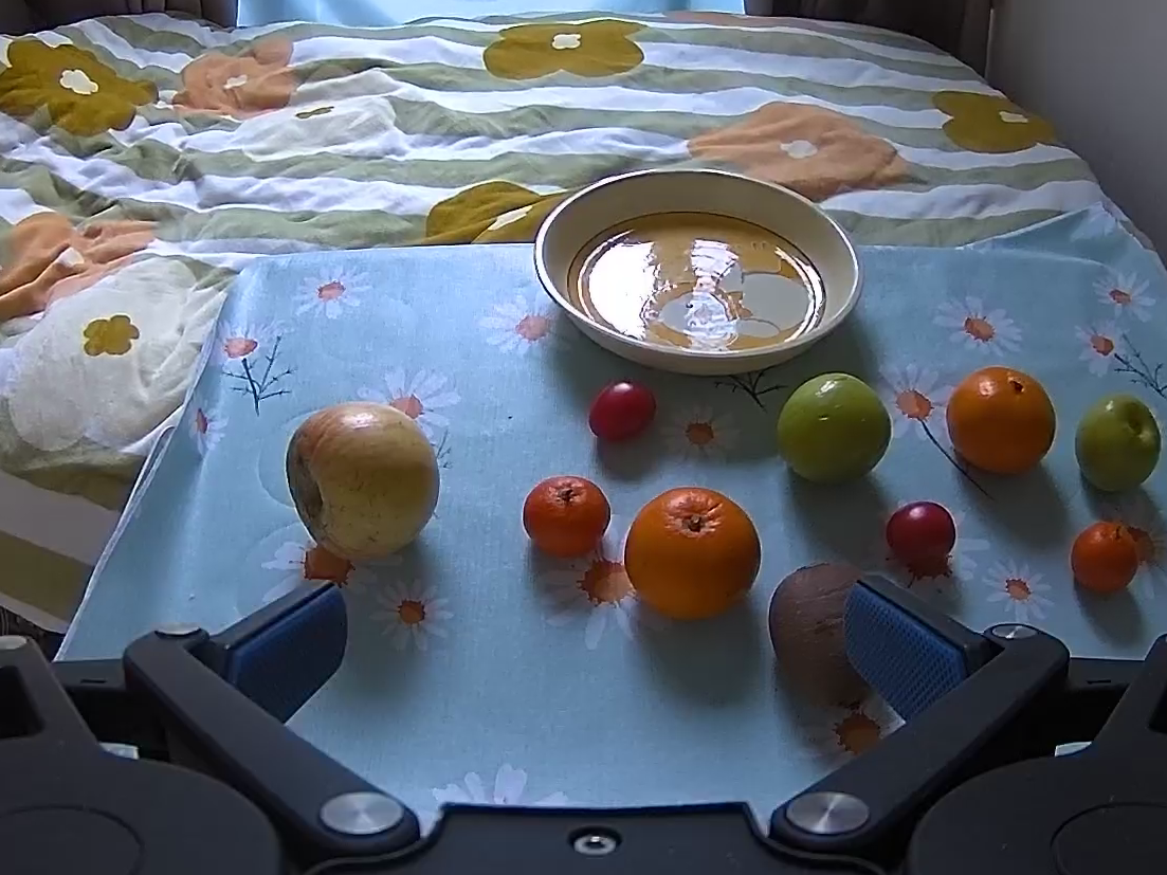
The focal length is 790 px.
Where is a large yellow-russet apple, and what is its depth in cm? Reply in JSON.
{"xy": [357, 465], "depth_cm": 31.8}
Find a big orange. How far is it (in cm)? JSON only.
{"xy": [692, 545], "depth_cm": 31.1}
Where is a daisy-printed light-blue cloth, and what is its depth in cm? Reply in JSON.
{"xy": [504, 674], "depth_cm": 31.5}
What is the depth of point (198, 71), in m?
1.206
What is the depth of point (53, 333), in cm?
72.5
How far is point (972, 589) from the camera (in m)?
0.335
